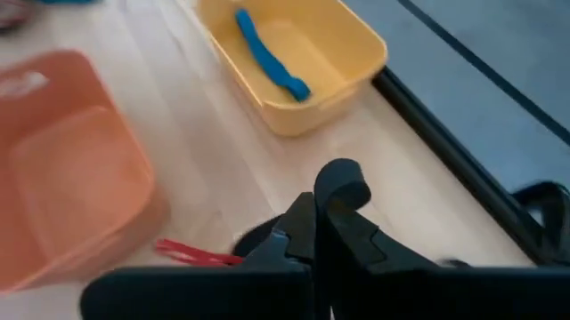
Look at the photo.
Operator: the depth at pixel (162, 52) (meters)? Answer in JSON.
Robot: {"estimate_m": 0.390}
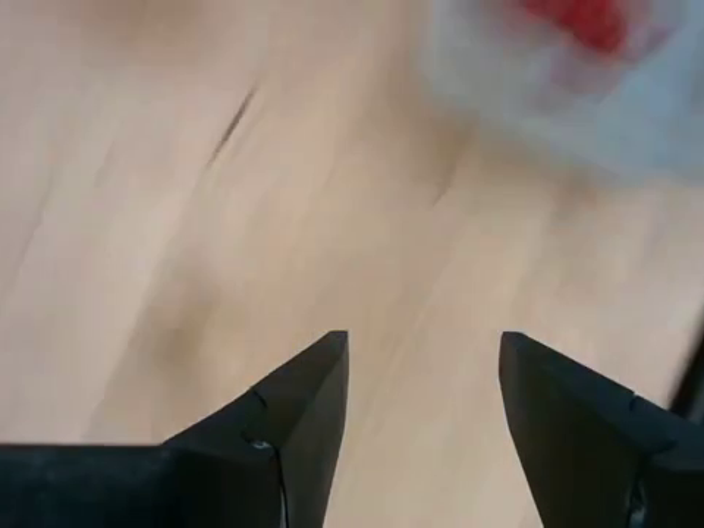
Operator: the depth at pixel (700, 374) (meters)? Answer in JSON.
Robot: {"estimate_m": 0.217}
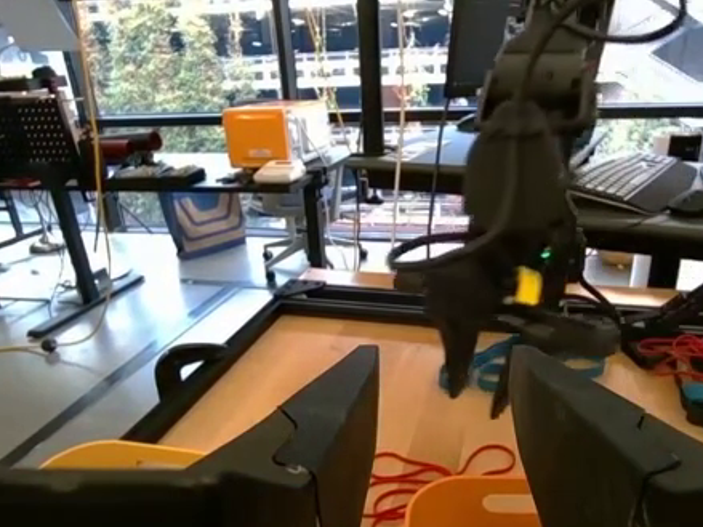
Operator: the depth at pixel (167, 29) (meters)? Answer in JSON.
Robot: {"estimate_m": 3.558}
